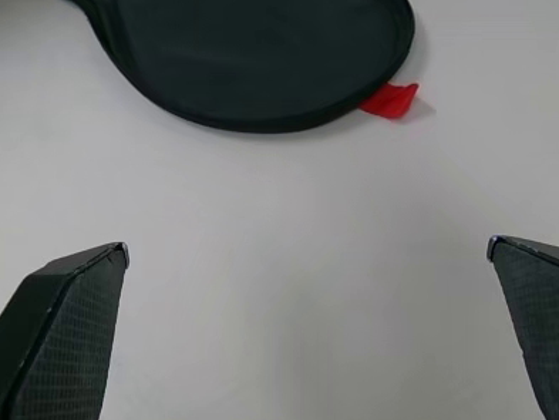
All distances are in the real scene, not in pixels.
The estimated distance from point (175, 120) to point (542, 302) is twenty-four centimetres.
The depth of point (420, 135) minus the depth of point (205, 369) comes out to eight centimetres.
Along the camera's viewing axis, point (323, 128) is thirty centimetres out.
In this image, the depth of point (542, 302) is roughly nine centimetres.
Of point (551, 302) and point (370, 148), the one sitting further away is point (370, 148).
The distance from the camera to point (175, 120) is thirty centimetres.
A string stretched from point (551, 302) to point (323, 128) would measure twenty-two centimetres.
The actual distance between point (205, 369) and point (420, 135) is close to sixteen centimetres.
